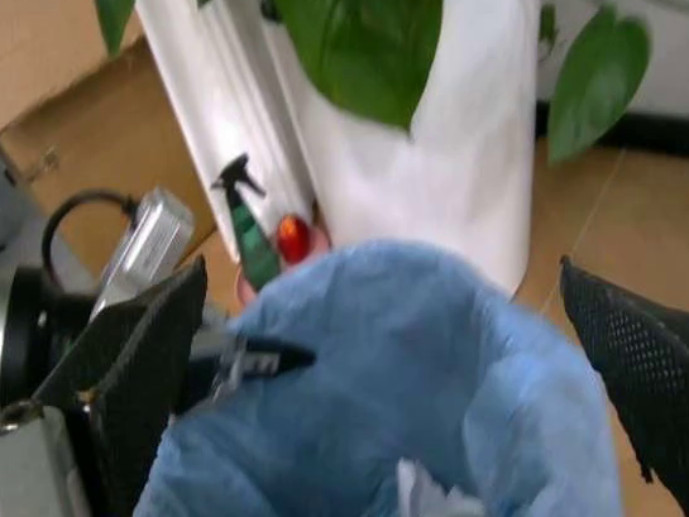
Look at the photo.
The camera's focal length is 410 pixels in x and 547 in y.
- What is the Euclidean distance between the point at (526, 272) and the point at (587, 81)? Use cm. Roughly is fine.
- Measured point to point, the point at (526, 272) and the point at (587, 81) are 42 centimetres apart.
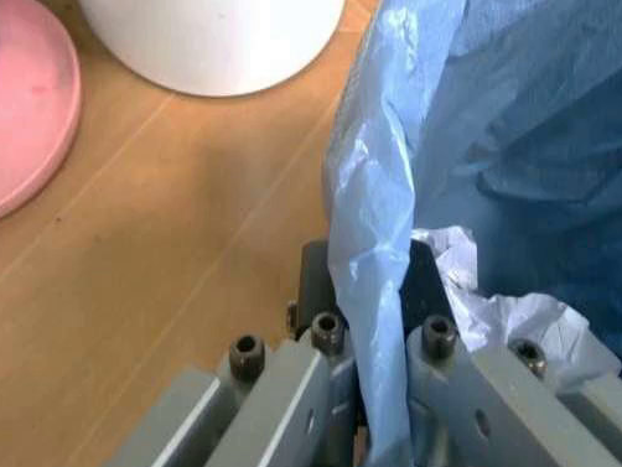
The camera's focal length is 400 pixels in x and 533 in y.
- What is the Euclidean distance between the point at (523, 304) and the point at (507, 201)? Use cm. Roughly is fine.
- Measured point to point, the point at (523, 304) and the point at (507, 201) are 5 centimetres apart.
